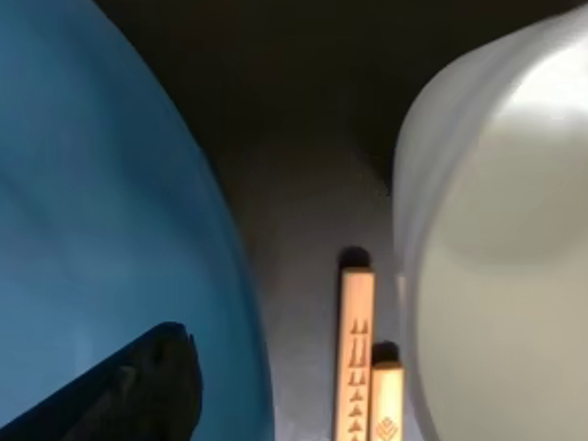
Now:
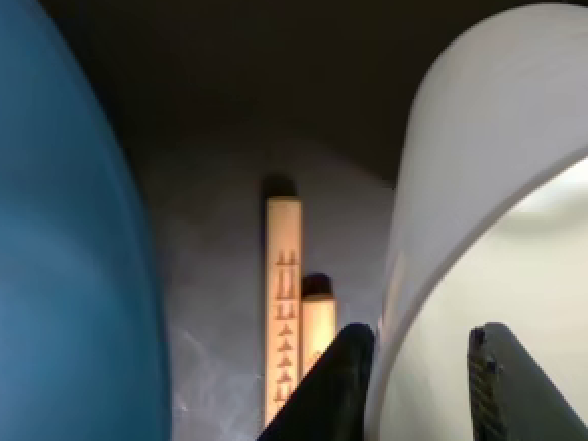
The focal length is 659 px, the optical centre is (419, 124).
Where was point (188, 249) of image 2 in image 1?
[268, 316]
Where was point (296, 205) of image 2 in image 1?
[369, 276]
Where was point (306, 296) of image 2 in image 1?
[376, 363]
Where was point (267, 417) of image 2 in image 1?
on the gripper
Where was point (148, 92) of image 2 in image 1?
[236, 167]
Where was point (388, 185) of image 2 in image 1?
hidden
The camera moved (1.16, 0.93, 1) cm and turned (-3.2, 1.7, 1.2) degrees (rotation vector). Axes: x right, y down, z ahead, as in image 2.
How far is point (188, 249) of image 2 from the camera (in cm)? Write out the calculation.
Match in image 1: (268, 316)
Lens distortion: small
With the camera's turn undone = (268, 316) rotated by (3.2, -1.7, -1.2) degrees = (253, 281)
Shift in x = 253 - 188 = 65 px
Pixels from centre = 253 - 419 = -166 px
Depth = (focal length × move right - pixels from centre × move ahead) / shift = (659 × 1.16 - (-166) × 1) / 65 = (764.44 - (-166)) / 65 = 930.44 / 65 = 14.3 cm
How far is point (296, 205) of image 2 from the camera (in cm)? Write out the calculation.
Match in image 1: (369, 276)
Lens distortion: small
With the camera's turn undone = (369, 276) rotated by (3.2, -1.7, -1.2) degrees = (353, 239)
Shift in x = 353 - 296 = 57 px
Pixels from centre = 353 - 419 = -66 px
Depth = (focal length × move right - pixels from centre × move ahead) / shift = (659 × 1.16 - (-66) × 1) / 57 = (764.44 - (-66)) / 57 = 830.44 / 57 = 14.6 cm
